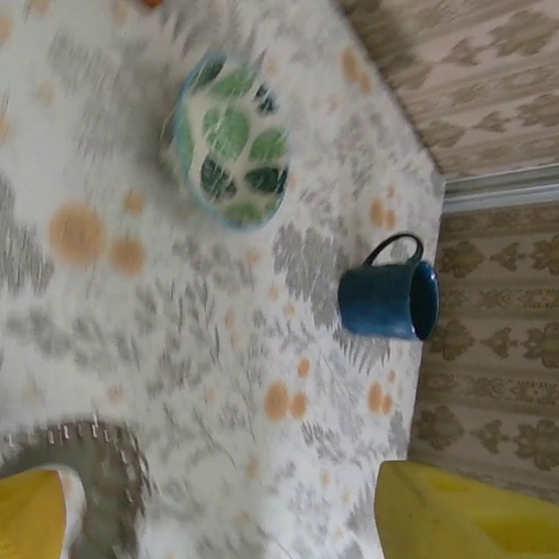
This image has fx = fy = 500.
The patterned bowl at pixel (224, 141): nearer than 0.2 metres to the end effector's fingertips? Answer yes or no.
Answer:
no
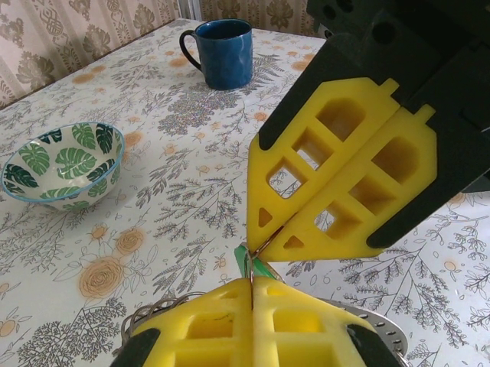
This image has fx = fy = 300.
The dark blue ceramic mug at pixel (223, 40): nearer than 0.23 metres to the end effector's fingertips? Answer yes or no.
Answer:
no
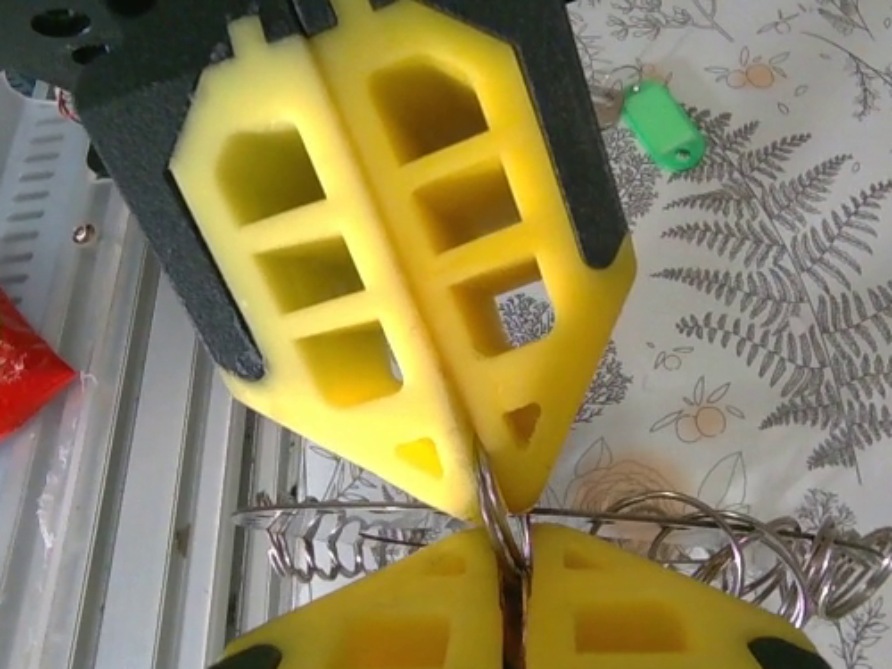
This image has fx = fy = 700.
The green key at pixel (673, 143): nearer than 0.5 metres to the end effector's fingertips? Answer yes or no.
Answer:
yes
